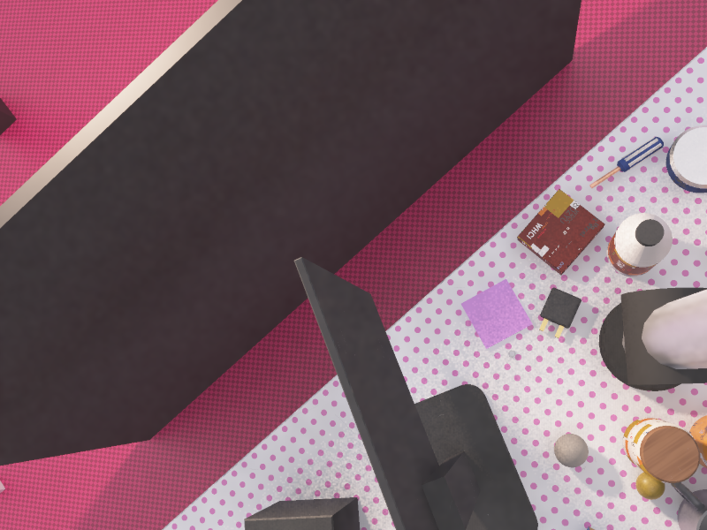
What's the depth of the box at <560, 231> in this frame (cm)?
Answer: Roughly 102.6 cm.
depth from camera for the tile at <496, 314>
Use cm.
Answer: Roughly 105.0 cm.
More than 50 cm between the camera and the mug at <692, 511>? Return a boolean.
Answer: True
Which sits closer to the camera, point <330, 230> or point <542, 340>, in this frame?
Answer: Point <542, 340>.
Which is the more distant of point <682, 281> and point <505, 203>?
Answer: Point <505, 203>.
Please compute the straight-line distance between point <1, 222> and the tile at <496, 314>. Use cm.
Answer: Roughly 63.1 cm.
